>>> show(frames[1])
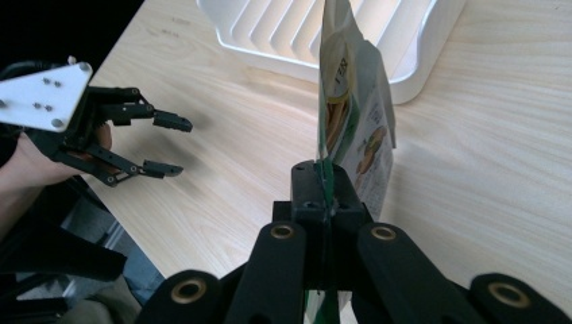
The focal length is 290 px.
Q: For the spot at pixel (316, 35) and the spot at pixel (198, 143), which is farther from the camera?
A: spot at pixel (198, 143)
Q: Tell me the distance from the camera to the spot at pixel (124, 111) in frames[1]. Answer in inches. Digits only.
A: 11.9
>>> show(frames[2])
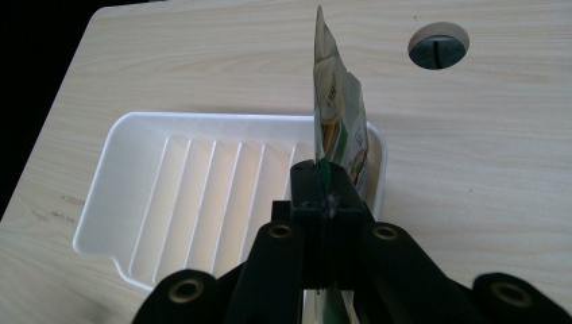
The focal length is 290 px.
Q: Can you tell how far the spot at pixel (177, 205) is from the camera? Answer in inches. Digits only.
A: 9.5
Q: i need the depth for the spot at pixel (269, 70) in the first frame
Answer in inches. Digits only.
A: 13.5
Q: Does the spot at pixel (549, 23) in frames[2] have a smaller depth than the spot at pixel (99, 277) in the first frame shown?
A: Yes.
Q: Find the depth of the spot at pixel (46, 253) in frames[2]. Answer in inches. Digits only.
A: 15.1
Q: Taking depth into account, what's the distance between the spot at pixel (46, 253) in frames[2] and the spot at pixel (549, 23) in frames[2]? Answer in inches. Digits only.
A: 23.3
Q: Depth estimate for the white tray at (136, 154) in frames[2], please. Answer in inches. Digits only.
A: 10.6
